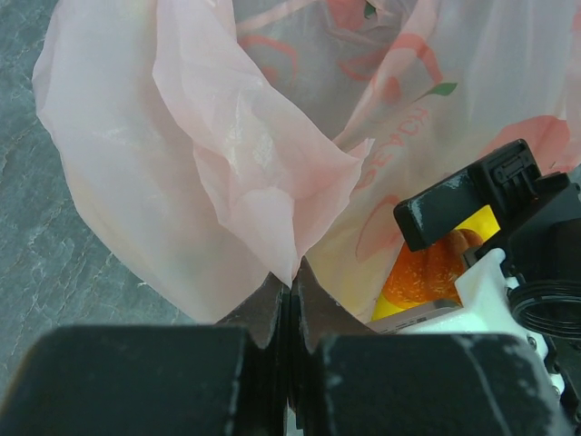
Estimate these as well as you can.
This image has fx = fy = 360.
- What is the distance between the camera and the spot at pixel [44, 170] in cm?
- 30.4 centimeters
- What is the distance between the camera and the spot at pixel [117, 171] in cm?
- 19.5 centimeters
- What is the distance between the camera and the spot at pixel [249, 74] in cm?
- 15.9 centimeters
- What is the distance between the camera and the spot at pixel [260, 324] in cm?
- 8.0 centimeters
- What is the distance between the camera and the spot at pixel [226, 377] in cm?
- 3.2 centimeters
